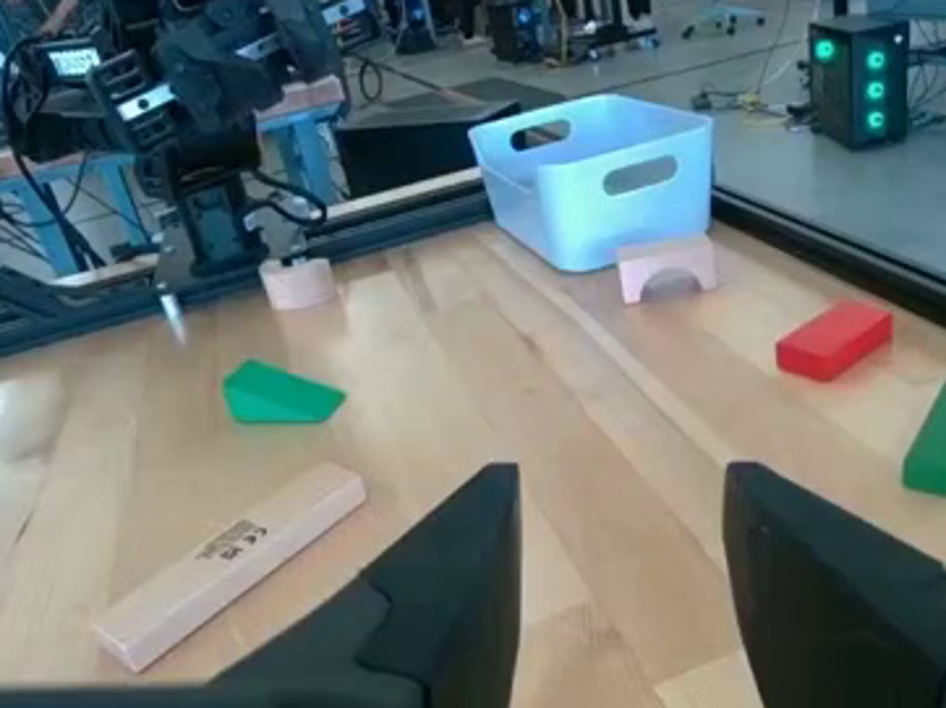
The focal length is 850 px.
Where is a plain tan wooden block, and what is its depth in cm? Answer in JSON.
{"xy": [145, 625], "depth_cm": 33.3}
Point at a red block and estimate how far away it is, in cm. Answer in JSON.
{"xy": [816, 351], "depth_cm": 43.3}
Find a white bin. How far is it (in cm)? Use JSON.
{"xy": [597, 192], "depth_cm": 58.4}
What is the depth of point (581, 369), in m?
0.489
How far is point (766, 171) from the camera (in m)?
3.391
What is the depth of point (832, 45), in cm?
350.7
